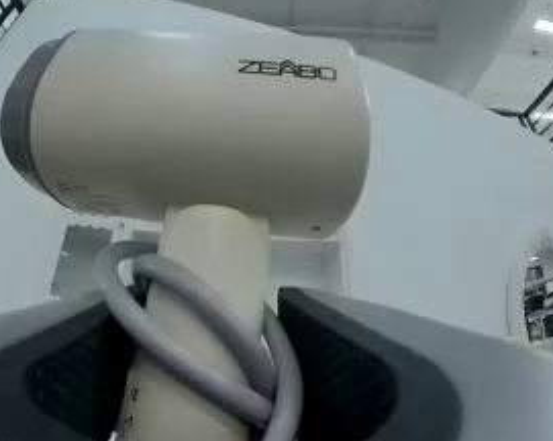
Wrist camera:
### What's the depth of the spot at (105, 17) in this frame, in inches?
The camera is 66.7 in from the spot at (105, 17).

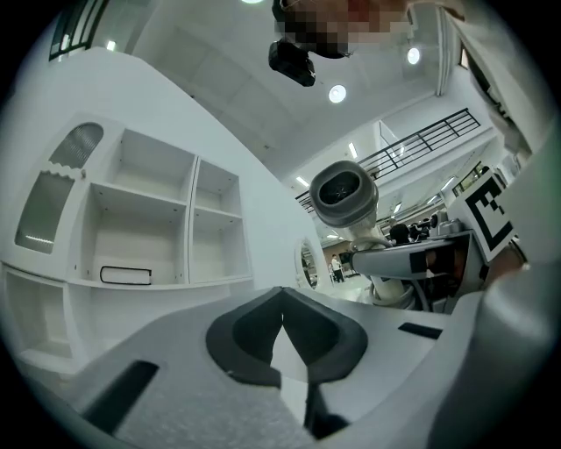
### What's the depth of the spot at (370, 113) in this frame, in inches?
The camera is 116.9 in from the spot at (370, 113).

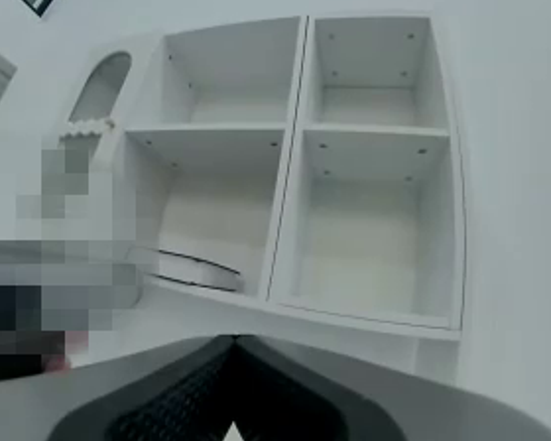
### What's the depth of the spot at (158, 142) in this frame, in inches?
The camera is 26.3 in from the spot at (158, 142).

